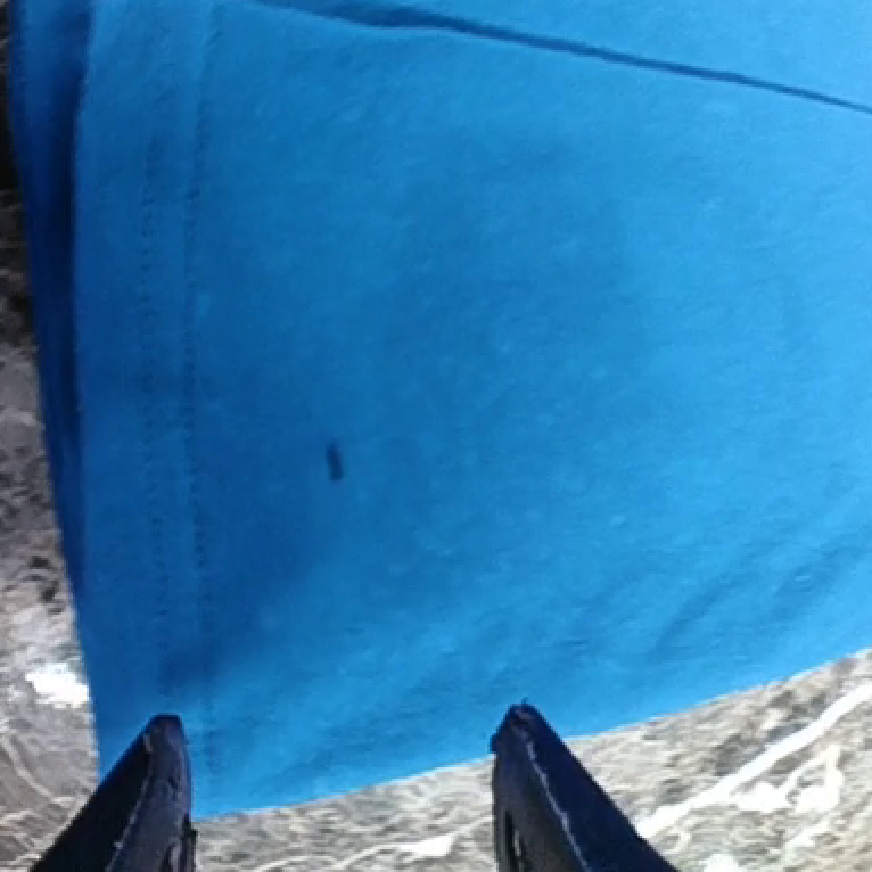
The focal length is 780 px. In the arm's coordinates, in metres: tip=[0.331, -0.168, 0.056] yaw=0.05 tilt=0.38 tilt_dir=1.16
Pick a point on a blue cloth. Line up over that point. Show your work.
Blue cloth: pixel (552, 206)
Going straight down, the gripper lands at: (305, 628)
Offset right in the image ~ 0.044 m
Offset up in the image ~ 0.072 m
Image right, in the arm's axes = (cos(yaw), sin(yaw)) = (cos(0.05), sin(0.05)) = (0.999, 0.050)
Image up, in the arm's axes = (-sin(yaw), cos(yaw)) = (-0.050, 0.999)
Move = offset right * image right + offset up * image up = 0.044 * (0.999, 0.050) + 0.072 * (-0.050, 0.999) = (0.040, 0.074) m
New position = tip + move = (0.331, -0.168) + (0.040, 0.074) = (0.371, -0.094) m
Distance to move = sqrt(0.040**2 + 0.074**2) = 0.084 m
Lined up before the move (within 0.02 m)? 0.084 >= 0.02, so no
